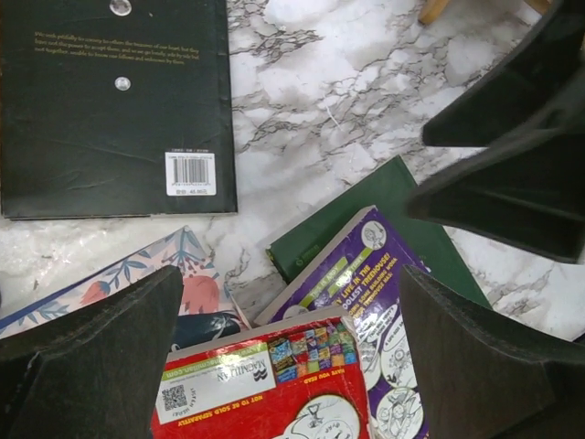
**In image pixels, stepping by dx = x of the black book located at (x=117, y=144) minus x of the red cartoon-cover book located at (x=268, y=383) moves you which way, right or left?**
left

**If the photo is revealed on screen with a downward wipe, which of the red cartoon-cover book located at (x=268, y=383) or the black book located at (x=117, y=144) shows up first?**
the black book

**Ranking the objects by how close they appear to the image's bottom edge, closest first, does the black book located at (x=117, y=144) rank above the red cartoon-cover book located at (x=268, y=383)?**
no

**Approaching the black book located at (x=117, y=144) to sweep it apart from the red cartoon-cover book located at (x=268, y=383): come at it from the right or left, in camera terms?**
right

